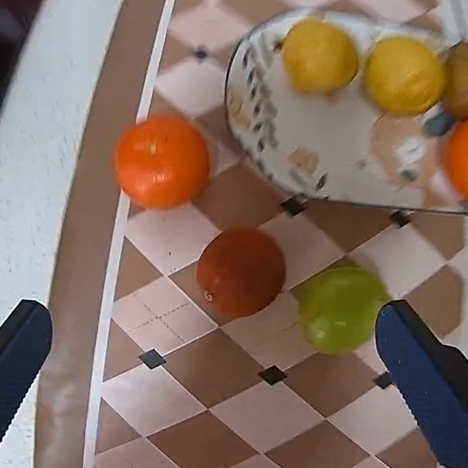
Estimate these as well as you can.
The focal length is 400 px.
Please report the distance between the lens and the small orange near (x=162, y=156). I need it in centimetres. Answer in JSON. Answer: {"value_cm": 24.9}
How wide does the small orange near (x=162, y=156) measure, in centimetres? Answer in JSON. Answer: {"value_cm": 6.2}
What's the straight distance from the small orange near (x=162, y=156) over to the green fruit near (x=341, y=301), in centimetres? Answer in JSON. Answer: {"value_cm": 14.0}
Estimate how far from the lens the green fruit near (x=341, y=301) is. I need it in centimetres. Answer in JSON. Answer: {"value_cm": 22.0}
